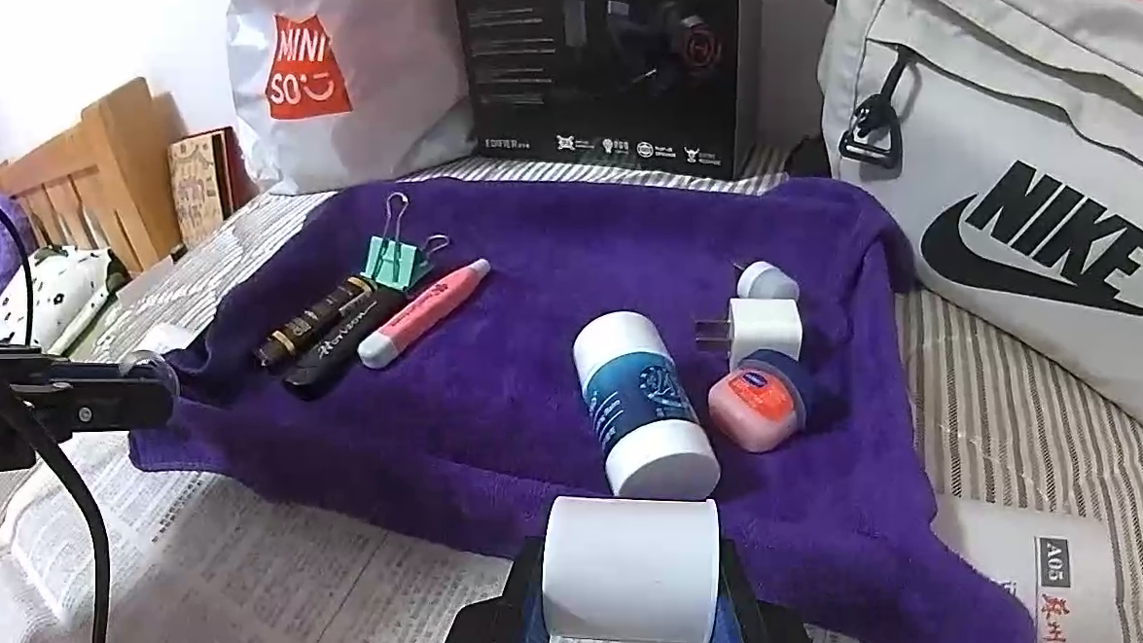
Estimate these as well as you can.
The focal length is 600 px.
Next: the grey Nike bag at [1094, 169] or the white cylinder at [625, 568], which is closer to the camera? Should be the white cylinder.
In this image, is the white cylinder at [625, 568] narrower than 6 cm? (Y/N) Y
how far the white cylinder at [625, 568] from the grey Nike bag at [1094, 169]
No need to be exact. Just about 27 cm.
